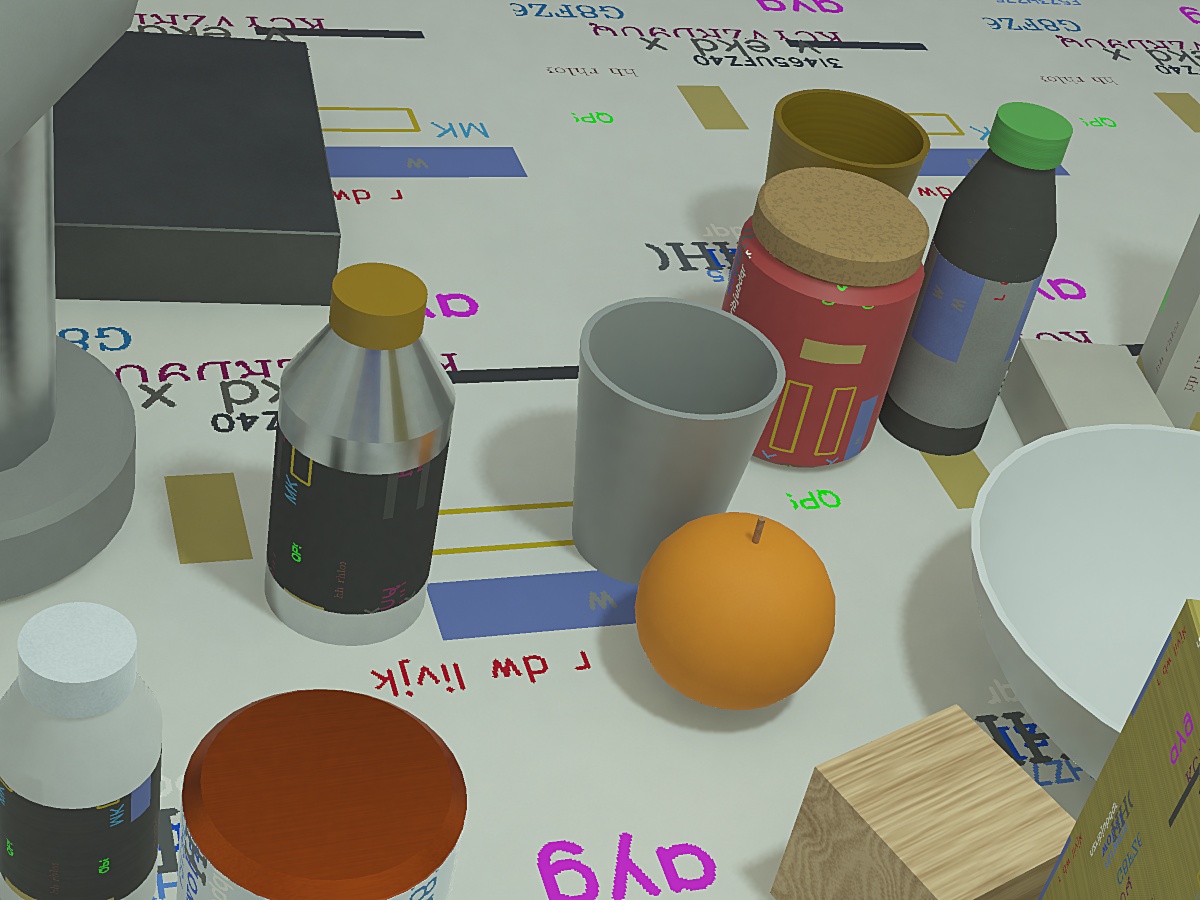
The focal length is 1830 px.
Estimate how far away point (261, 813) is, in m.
0.41
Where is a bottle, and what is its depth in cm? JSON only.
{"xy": [79, 762], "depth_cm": 47.8}
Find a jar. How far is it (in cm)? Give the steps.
Pixel: (828, 304)
Opposite edges: (765, 459), (858, 174)
Size in pixels = sqrt((858 - 765)^2 + (459 - 174)^2) = 300 px
Real size ≈ 12.1 cm
Distance from the camera = focal length * real size / size in pixels = 1830 * 12.1 / 300 = 73.8 cm
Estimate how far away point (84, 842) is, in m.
0.49
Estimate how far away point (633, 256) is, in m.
0.87
